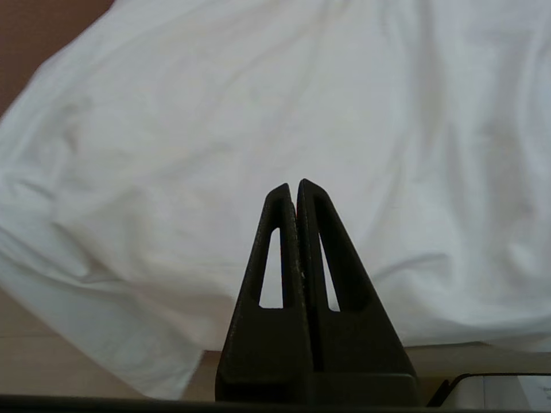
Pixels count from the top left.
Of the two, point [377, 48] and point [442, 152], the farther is point [377, 48].
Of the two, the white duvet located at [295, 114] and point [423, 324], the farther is the white duvet located at [295, 114].
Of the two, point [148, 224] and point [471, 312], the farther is point [148, 224].
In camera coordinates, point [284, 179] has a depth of 10.5 in.
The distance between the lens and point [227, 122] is 11.3 in.
